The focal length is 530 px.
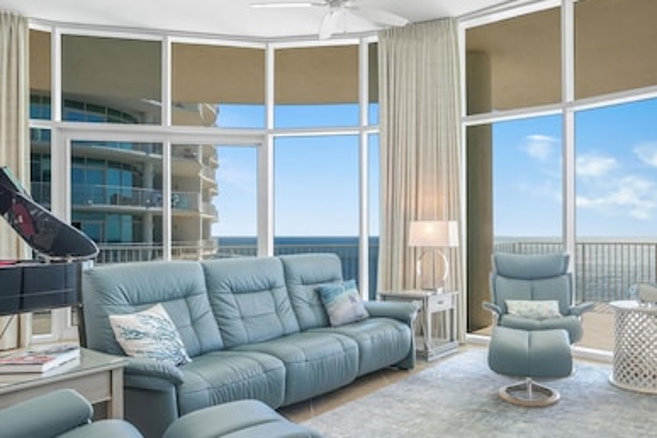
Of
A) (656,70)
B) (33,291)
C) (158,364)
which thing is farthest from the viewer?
(656,70)

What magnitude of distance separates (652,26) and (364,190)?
3.12 meters

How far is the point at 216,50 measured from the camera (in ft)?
20.1

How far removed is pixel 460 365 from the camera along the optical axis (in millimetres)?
4283

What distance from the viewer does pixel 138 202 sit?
5.94 m

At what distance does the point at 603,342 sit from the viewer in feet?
15.7

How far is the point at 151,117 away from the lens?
5947 mm

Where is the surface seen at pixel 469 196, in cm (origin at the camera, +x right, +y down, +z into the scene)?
(149, -24, 547)

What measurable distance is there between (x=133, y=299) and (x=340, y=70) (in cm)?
375

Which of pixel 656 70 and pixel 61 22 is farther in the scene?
pixel 61 22

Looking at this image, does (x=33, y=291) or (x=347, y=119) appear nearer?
(x=33, y=291)

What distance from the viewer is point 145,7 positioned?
5.22m

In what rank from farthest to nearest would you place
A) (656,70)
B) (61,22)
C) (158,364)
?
(61,22)
(656,70)
(158,364)

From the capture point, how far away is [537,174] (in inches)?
206

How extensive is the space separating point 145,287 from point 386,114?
3.17 m

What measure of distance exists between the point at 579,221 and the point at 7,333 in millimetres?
5385

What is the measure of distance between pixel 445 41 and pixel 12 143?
13.9 ft

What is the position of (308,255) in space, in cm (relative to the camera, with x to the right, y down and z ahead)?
(-15, 30, 438)

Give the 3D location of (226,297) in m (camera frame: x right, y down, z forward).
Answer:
(-0.66, 0.53, 3.64)

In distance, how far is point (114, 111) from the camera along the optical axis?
5.89 meters

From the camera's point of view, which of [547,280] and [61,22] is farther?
[61,22]

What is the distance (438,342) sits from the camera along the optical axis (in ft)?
15.9

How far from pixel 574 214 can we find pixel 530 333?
1.67m
